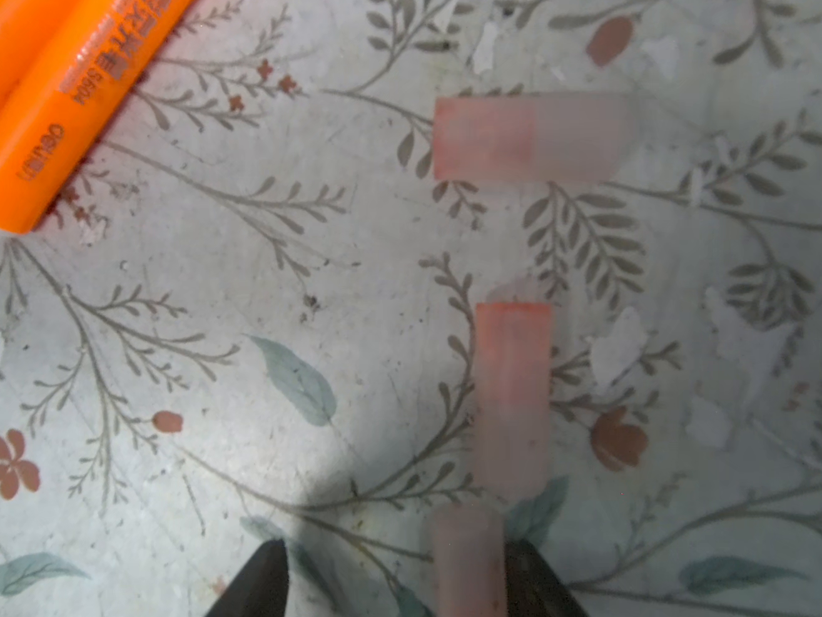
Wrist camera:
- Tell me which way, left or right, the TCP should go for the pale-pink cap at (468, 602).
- right
